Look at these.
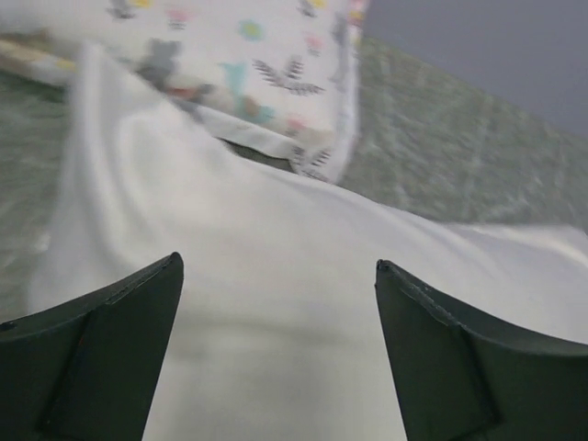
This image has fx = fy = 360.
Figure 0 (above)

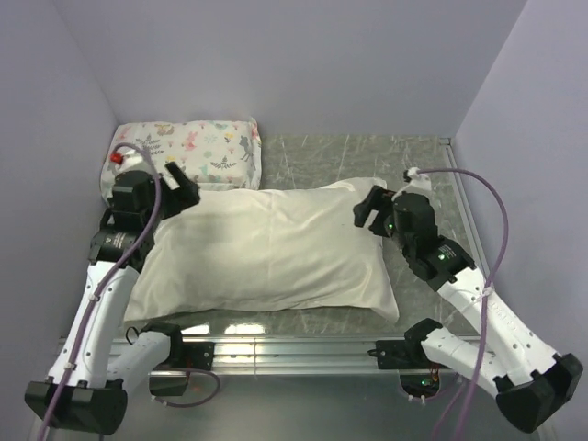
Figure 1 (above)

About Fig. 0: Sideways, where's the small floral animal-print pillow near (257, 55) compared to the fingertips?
left: 35 millimeters
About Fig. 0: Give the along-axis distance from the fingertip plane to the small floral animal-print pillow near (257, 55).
291 millimeters
